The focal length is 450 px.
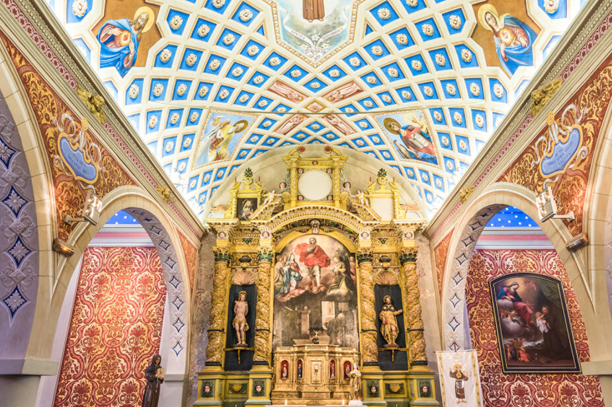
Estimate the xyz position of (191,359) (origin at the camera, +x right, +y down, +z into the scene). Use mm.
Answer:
(-3420, 4692, 13279)

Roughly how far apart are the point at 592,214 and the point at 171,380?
11.2 meters

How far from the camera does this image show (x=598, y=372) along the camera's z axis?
585 cm

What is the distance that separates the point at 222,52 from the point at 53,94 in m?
4.47

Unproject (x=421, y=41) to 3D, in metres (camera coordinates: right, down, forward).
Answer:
(2.57, -3.60, 10.05)

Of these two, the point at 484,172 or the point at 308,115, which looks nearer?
the point at 484,172

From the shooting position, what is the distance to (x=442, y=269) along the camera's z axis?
13.2m

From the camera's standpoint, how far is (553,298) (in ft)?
45.4

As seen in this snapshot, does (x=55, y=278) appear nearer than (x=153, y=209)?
Yes

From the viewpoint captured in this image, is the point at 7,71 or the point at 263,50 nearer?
the point at 7,71

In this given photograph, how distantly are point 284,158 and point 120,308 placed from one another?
23.5 ft

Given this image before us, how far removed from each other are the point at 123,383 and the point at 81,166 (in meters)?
8.31

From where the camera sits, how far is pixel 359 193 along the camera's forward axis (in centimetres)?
1549

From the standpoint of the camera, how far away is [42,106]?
6643 millimetres

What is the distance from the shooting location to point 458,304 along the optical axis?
12734mm

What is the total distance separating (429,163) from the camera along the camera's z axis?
44.5ft

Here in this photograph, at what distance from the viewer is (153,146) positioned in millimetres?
11079

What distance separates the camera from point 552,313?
1368 cm

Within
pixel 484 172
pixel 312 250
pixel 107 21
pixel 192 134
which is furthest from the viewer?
pixel 312 250

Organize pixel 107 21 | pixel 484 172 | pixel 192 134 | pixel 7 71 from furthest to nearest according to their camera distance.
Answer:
pixel 192 134 > pixel 484 172 > pixel 107 21 > pixel 7 71

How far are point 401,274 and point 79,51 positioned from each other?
10635 mm

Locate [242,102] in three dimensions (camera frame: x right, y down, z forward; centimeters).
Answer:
(-175, -279, 1257)

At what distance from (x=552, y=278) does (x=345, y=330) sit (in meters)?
6.93
